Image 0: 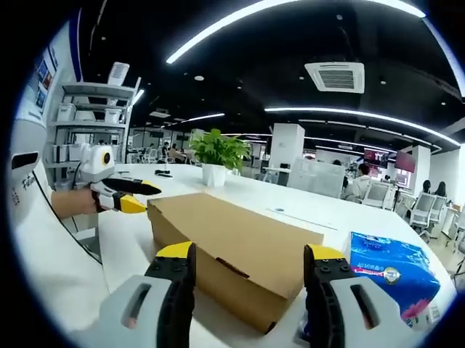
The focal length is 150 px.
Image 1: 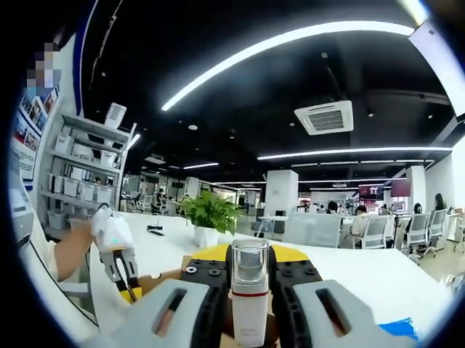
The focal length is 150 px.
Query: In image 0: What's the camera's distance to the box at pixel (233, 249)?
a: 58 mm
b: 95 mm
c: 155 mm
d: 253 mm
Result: c
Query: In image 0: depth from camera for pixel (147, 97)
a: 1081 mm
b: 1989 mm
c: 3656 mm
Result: c
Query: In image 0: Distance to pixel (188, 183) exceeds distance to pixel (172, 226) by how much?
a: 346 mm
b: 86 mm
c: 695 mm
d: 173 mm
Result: c
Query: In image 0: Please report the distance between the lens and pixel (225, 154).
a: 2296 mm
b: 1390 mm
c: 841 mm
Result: c
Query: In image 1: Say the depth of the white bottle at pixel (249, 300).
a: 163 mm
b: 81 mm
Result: b
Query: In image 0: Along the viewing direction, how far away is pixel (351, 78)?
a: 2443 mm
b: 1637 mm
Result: b
